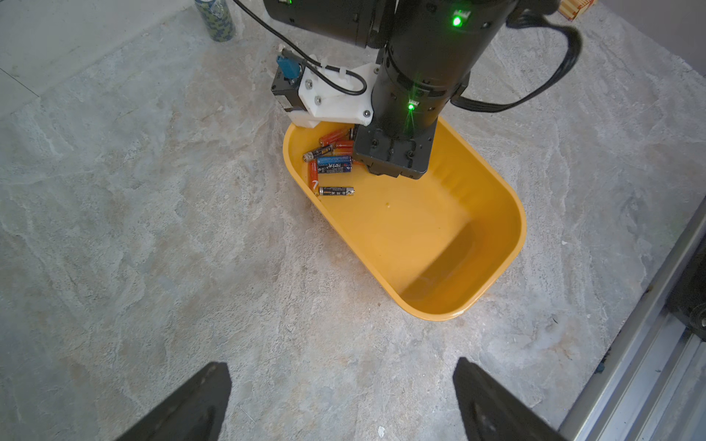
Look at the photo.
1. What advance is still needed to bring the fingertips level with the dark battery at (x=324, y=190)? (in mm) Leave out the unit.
226
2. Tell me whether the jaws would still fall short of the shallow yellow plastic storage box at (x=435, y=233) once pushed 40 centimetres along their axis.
No
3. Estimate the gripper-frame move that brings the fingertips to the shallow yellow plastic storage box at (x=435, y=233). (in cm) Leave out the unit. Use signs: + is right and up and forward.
+11.0, -5.3, +20.2
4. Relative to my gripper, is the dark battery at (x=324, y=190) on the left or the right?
left
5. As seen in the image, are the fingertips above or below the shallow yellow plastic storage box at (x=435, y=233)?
Below
